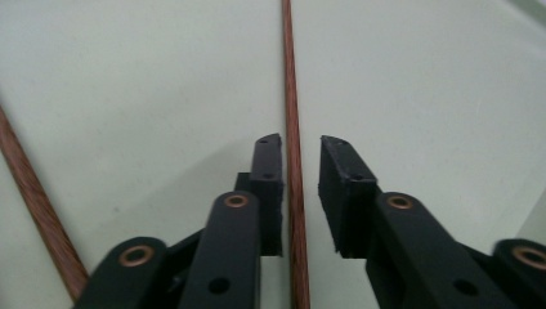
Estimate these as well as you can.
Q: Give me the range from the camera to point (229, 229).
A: 6.2 cm.
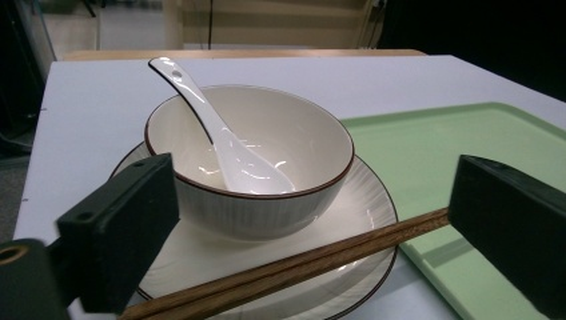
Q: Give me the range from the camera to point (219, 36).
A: 149.7 cm.
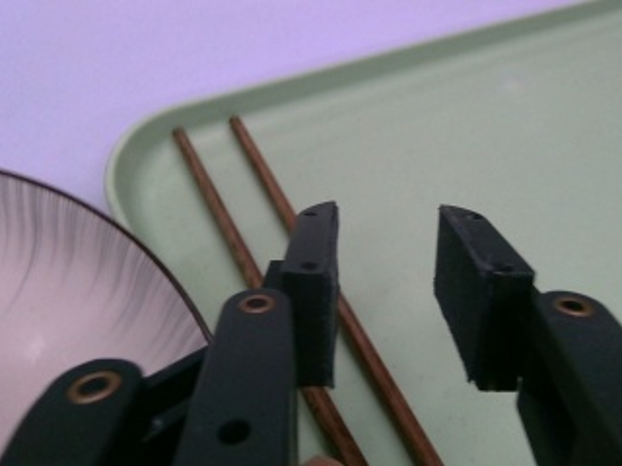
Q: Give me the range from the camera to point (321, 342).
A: 7.7 cm.
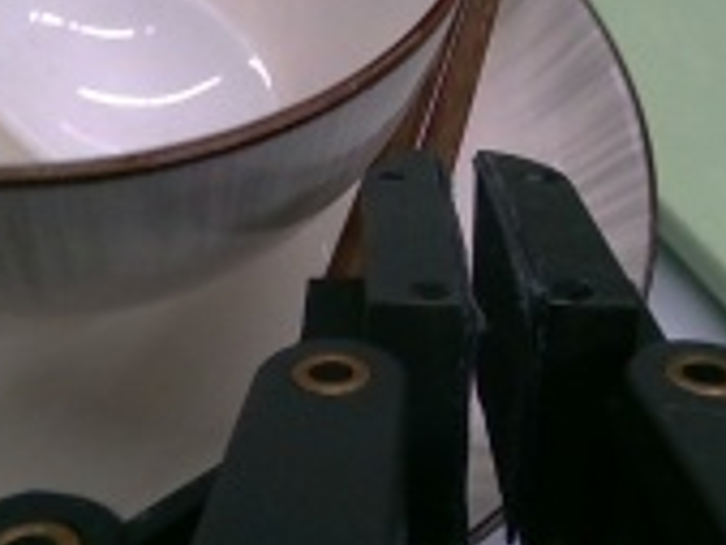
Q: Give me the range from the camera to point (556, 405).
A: 8.1 cm.
